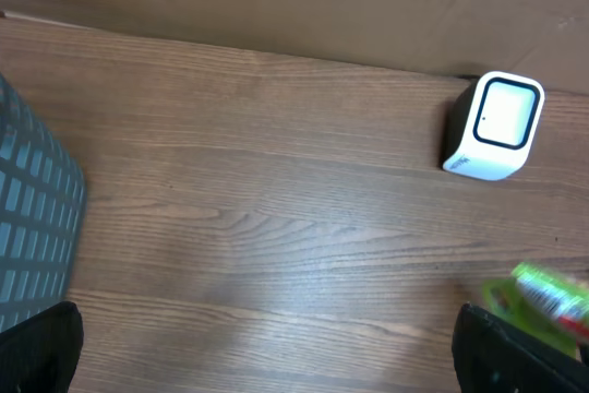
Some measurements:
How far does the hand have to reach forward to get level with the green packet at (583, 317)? Around 160 mm to go.
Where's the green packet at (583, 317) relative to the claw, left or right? Right, that's it.
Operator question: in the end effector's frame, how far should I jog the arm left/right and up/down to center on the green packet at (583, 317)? You'd move 280 mm right and 157 mm down.
